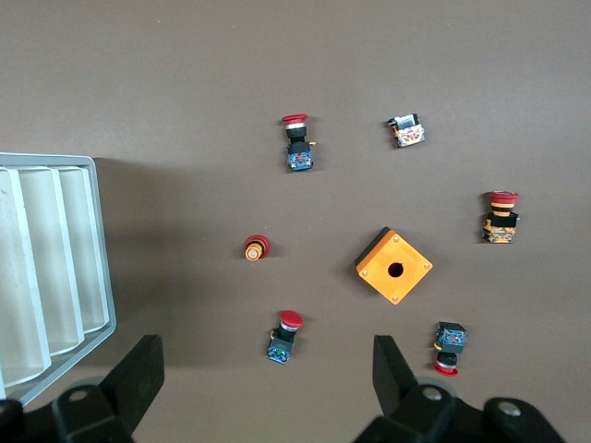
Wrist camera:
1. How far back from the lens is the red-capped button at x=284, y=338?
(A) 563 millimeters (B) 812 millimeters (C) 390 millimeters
A
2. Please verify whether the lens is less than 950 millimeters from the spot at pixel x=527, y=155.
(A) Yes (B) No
A
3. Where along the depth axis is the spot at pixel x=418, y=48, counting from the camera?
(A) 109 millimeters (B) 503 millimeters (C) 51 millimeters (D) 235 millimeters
B
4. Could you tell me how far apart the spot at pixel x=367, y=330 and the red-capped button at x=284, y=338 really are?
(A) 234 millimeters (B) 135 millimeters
B
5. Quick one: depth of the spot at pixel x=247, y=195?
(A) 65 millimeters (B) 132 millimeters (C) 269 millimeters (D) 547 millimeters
D
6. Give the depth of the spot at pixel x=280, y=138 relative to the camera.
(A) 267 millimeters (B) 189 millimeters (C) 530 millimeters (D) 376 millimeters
C
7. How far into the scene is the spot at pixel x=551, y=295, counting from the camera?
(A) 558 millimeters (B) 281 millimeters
A
